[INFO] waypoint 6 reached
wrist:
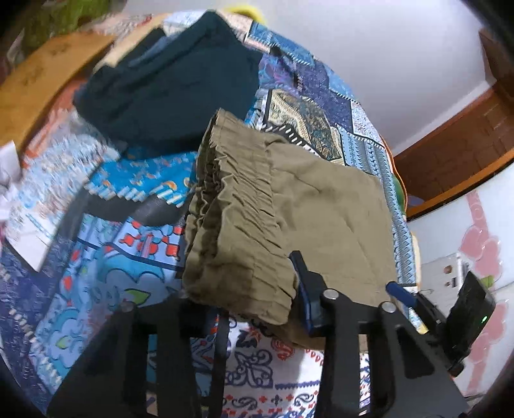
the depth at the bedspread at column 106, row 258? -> around 11 cm
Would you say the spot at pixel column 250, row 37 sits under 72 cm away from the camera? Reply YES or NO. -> YES
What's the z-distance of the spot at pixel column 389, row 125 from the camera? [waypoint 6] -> around 162 cm
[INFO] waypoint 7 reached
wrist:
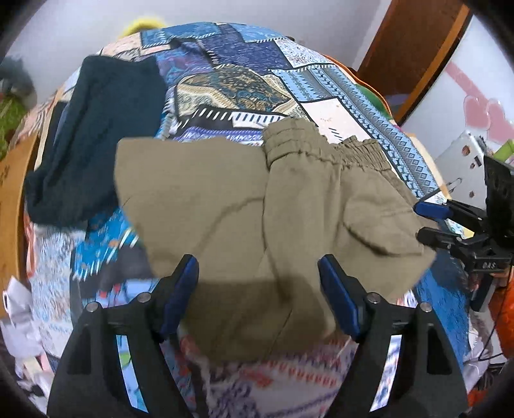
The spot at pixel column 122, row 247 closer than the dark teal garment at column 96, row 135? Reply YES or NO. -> YES
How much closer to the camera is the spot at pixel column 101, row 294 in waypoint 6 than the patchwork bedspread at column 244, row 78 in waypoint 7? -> 19 cm
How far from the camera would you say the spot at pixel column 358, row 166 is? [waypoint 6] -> around 43 cm
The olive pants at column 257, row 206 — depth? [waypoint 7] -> around 13 cm
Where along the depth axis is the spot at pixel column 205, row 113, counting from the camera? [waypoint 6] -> around 25 cm
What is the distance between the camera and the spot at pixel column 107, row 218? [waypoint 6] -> around 15 cm
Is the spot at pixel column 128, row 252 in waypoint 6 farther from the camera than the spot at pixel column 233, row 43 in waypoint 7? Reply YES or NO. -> NO
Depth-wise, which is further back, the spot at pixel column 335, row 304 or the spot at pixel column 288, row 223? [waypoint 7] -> the spot at pixel column 288, row 223
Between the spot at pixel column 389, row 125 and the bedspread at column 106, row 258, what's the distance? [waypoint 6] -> around 231 cm
